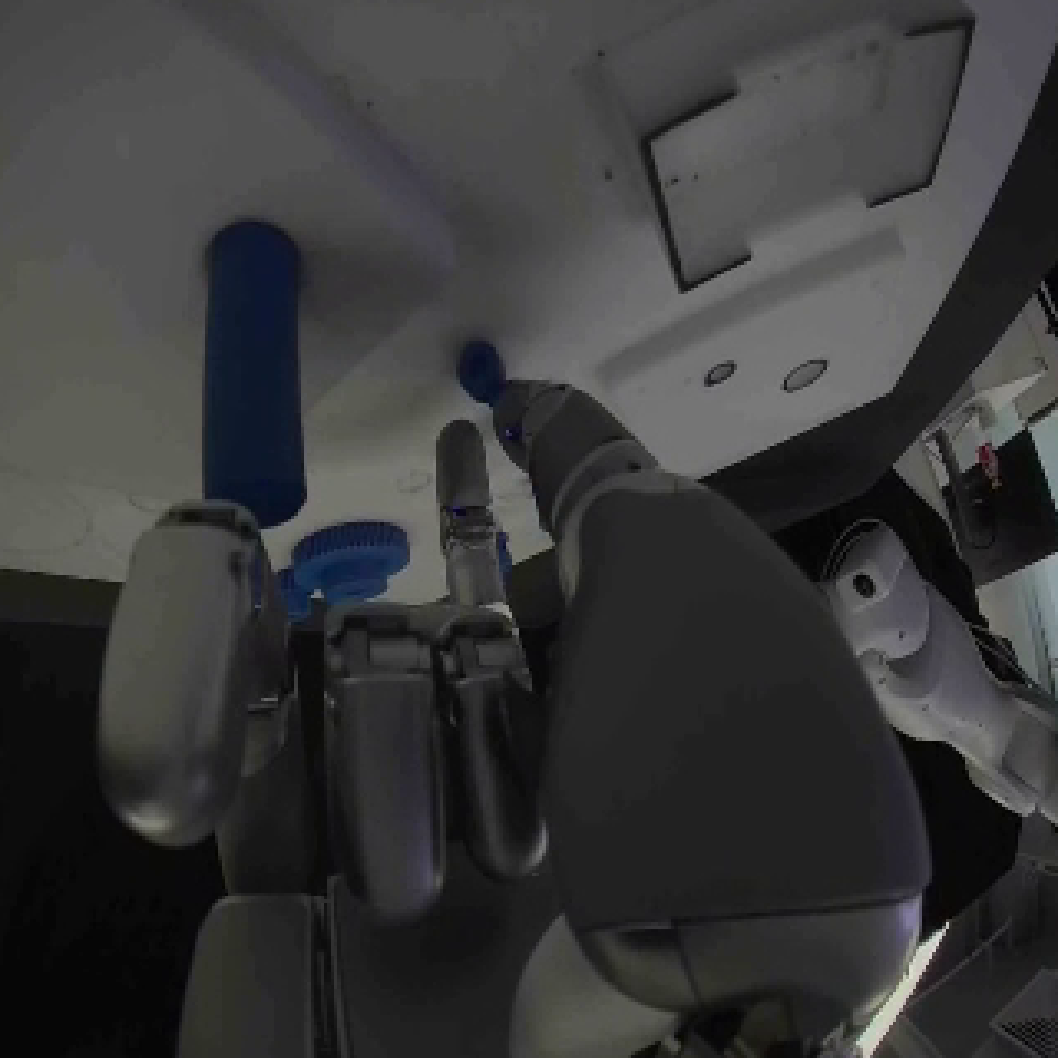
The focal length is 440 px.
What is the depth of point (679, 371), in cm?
14.8
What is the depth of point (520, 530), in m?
0.267
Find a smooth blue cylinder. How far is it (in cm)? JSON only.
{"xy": [252, 451], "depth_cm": 5.1}
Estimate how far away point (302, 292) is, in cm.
7.1
